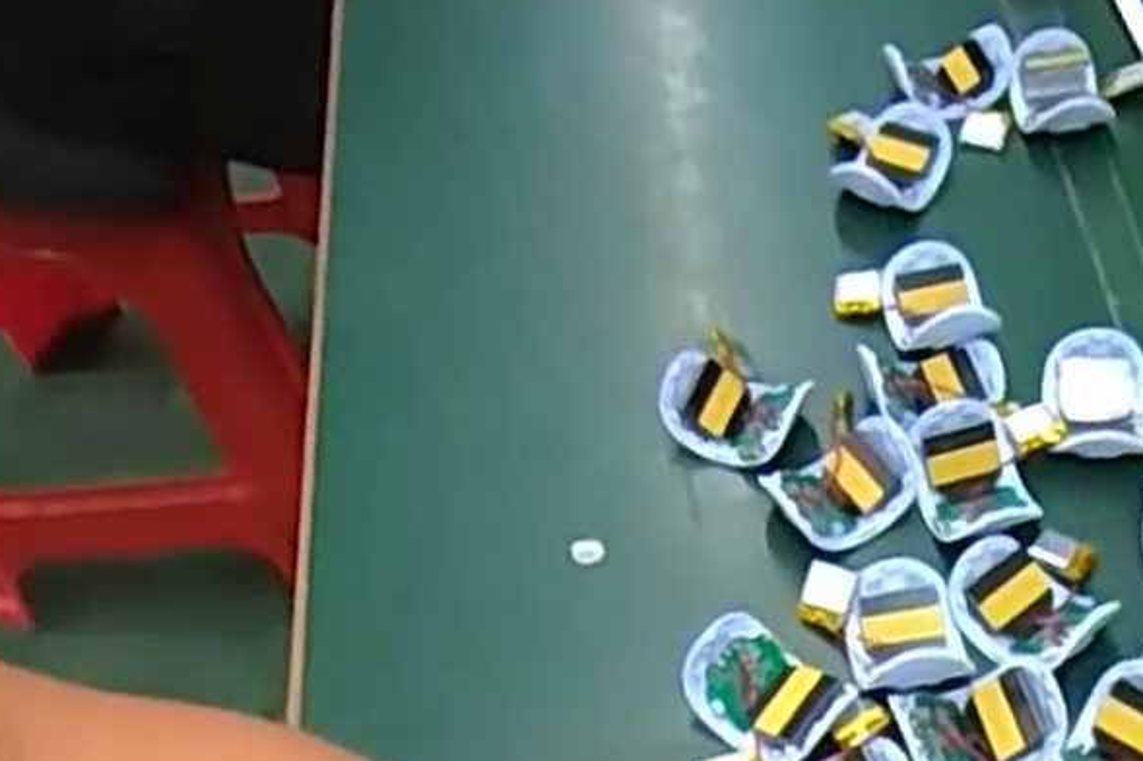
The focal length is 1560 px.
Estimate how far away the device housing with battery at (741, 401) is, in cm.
46.3
